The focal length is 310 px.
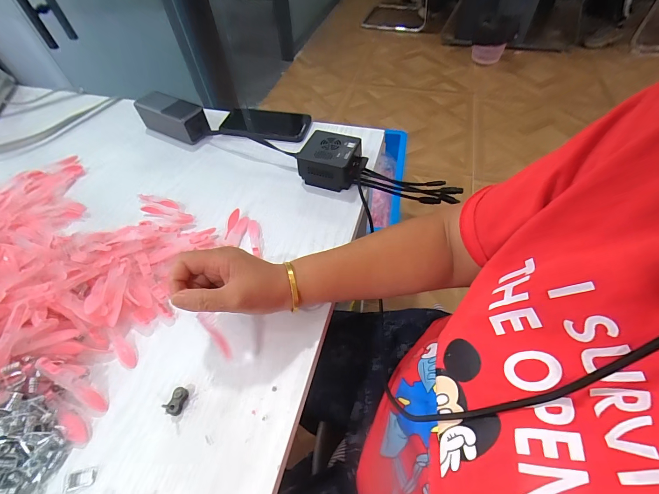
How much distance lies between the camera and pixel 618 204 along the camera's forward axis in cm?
19.2

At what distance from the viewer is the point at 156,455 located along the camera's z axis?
0.922ft

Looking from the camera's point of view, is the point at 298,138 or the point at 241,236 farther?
the point at 298,138

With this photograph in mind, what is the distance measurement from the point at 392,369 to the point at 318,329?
0.140m

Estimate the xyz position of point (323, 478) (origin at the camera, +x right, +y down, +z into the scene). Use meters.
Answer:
(-0.009, 0.315, 0.424)

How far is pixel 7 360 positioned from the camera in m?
0.304

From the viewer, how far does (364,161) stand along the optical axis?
472mm

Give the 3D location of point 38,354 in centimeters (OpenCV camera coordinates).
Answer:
(-29.7, 11.0, 31.9)

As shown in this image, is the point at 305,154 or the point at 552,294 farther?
the point at 305,154

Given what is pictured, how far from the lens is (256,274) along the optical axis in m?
0.295

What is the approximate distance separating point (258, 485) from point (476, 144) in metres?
1.687

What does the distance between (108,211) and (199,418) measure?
35.9 cm

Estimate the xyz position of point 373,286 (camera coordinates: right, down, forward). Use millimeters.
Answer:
(47, 43, 340)

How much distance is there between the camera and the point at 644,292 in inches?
6.72

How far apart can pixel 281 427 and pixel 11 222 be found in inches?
18.79

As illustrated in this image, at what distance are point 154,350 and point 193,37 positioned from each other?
1.534 meters

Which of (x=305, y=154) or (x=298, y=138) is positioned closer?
(x=305, y=154)

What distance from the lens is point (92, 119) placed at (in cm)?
63.8

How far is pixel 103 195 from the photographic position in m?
0.504

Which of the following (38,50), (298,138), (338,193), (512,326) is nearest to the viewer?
(512,326)

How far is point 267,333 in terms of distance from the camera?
345 millimetres

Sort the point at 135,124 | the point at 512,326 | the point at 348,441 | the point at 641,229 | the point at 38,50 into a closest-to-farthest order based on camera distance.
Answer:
the point at 641,229 < the point at 512,326 < the point at 348,441 < the point at 135,124 < the point at 38,50

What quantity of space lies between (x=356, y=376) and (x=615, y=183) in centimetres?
37.6
